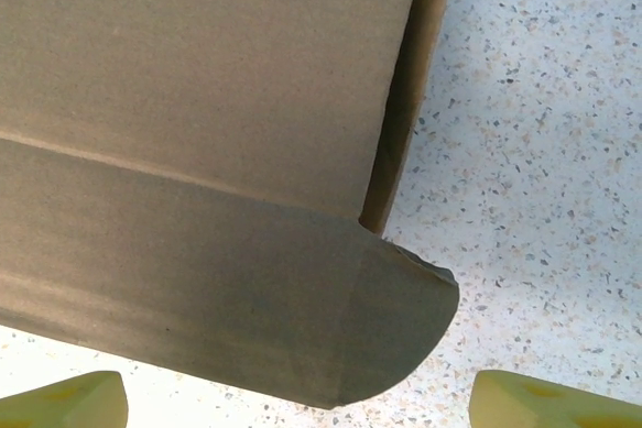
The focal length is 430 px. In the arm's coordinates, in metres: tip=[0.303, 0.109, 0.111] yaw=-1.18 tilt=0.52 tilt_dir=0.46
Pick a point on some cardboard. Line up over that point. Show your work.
Cardboard: at (159, 131)
Going straight down, the gripper lands at: (300, 370)
Error right in the image: about -0.040 m
Error up in the image: about 0.065 m
Image right, in the arm's axes = (cos(yaw), sin(yaw)) = (cos(-1.18), sin(-1.18)) = (0.381, -0.925)
Image up, in the arm's axes = (-sin(yaw), cos(yaw)) = (0.925, 0.381)
Move = error right * image right + error up * image up = -0.040 * (0.381, -0.925) + 0.065 * (0.925, 0.381) = (0.045, 0.062) m
Goal = tip + move = (0.303, 0.109) + (0.045, 0.062) = (0.348, 0.171) m
Distance to move = sqrt(0.045^2 + 0.062^2) = 0.077 m
Lined up to begin with (within 0.02 m)? 0.077 >= 0.02, so no
